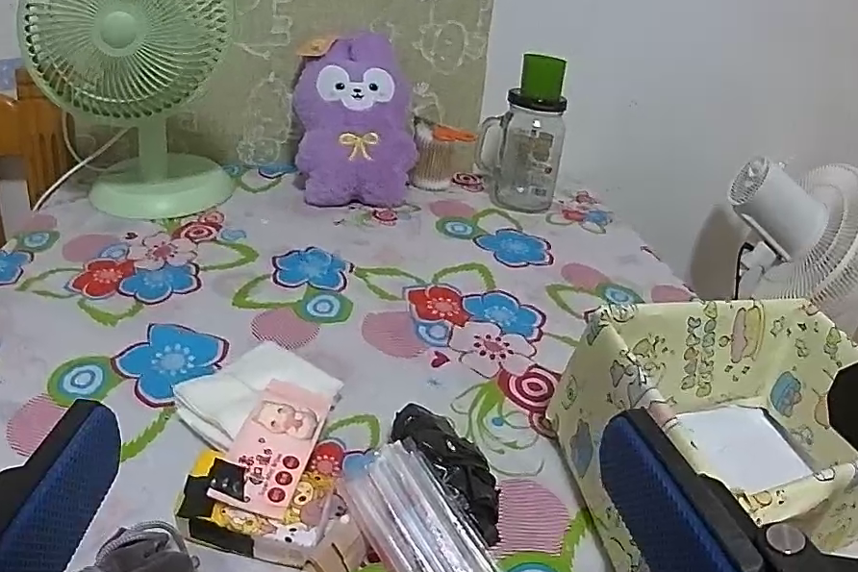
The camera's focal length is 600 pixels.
<question>Sliding the green desk fan toward the purple plush toy? Push it right or left, as the camera sees it?</question>
<answer>right</answer>
<question>If a person looks straight into the lens, is the green desk fan on their right side relative to the purple plush toy?</question>
<answer>yes</answer>
